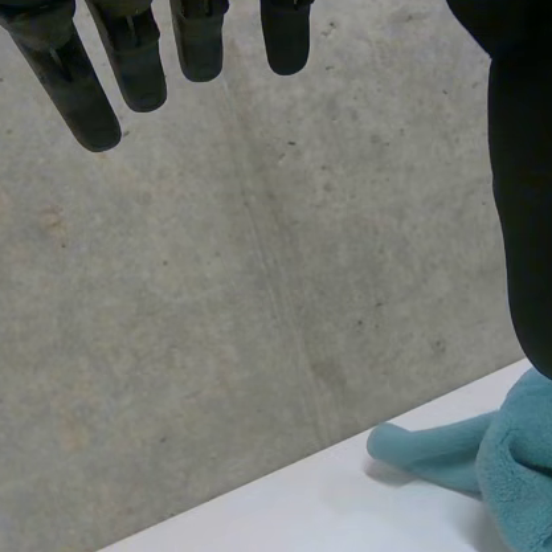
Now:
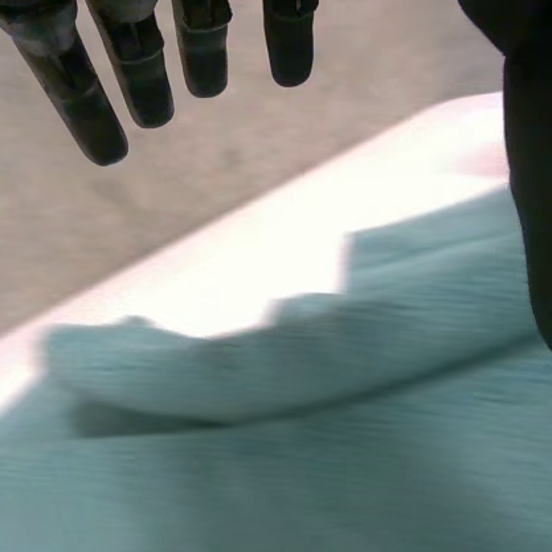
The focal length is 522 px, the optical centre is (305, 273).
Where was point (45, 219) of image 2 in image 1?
[271, 392]
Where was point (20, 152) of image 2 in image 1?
[263, 333]
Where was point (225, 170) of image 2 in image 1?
[431, 358]
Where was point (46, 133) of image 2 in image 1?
[286, 317]
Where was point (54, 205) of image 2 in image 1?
[281, 381]
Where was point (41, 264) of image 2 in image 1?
[260, 433]
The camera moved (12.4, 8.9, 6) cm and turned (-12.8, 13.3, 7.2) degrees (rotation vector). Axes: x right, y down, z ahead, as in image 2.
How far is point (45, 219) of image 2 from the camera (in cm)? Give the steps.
Match in image 1: (271, 392)
Lens distortion: small
Corrected for the turn = (271, 392) rotated by (12.8, -13.3, -7.2) degrees = (156, 287)
Parallax in x = 156 - 45 = 111 px
Pixels from centre = 156 - 305 = -149 px
Depth = (focal length × move right - pixels from centre × move ahead) / parallax = (522 × 12.4 - (-149) × 6) / 111 = (6472.8 - (-894)) / 111 = 7366.8 / 111 = 66.4 cm
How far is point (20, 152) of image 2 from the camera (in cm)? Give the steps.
Match in image 1: (263, 333)
Lens distortion: small
Corrected for the turn = (263, 333) rotated by (12.8, -13.3, -7.2) degrees = (137, 229)
Parallax in x = 137 - 20 = 117 px
Pixels from centre = 137 - 305 = -168 px
Depth = (focal length × move right - pixels from centre × move ahead) / parallax = (522 × 12.4 - (-168) × 6) / 117 = (6472.8 - (-1008)) / 117 = 7480.8 / 117 = 63.9 cm
